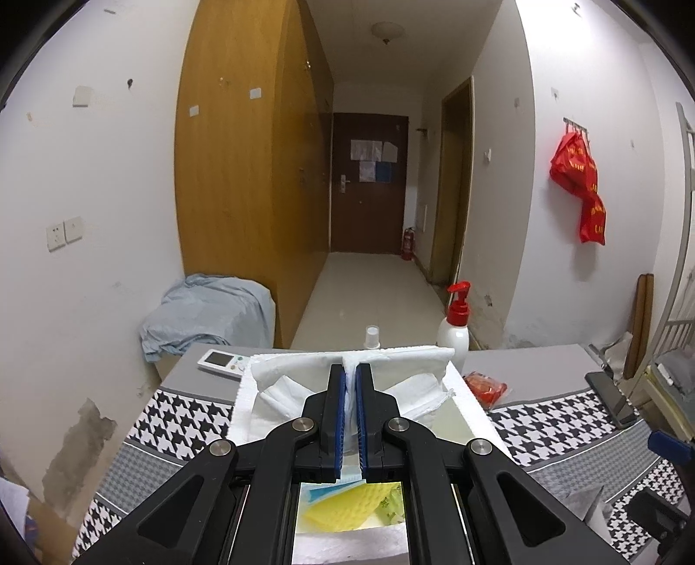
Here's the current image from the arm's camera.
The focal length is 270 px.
Input: Tell me if pixel (448, 253) is beyond 5 m from the camera. Reply YES or NO.
Output: NO
Input: pixel (420, 157) or pixel (214, 141) nearer to camera
Output: pixel (214, 141)
Input: Estimate, in the real 3D scene, the distance from pixel (371, 135) to pixel (448, 253). In m, please. Leave out the unit.
Output: 1.98
Input: is pixel (371, 135) behind pixel (479, 194) depth-wise
Reply YES or NO.
Output: YES
Input: Calculate the distance from pixel (211, 262) to pixel (420, 157). In m, please. Leave out the unit.
Output: 3.03
